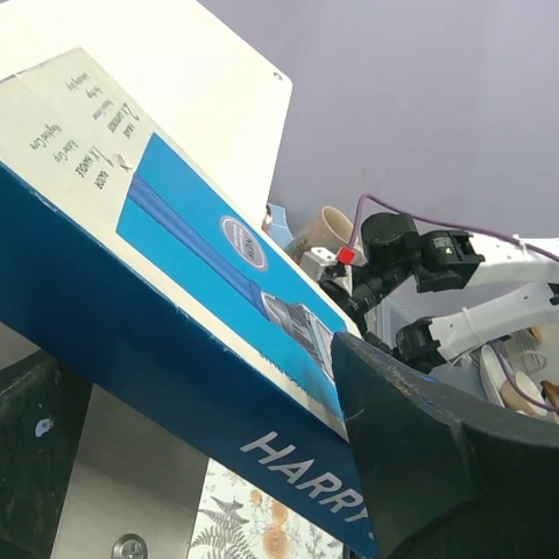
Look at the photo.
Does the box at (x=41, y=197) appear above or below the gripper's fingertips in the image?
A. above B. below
A
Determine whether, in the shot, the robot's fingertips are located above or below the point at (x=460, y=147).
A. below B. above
A
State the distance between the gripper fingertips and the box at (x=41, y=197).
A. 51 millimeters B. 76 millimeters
B
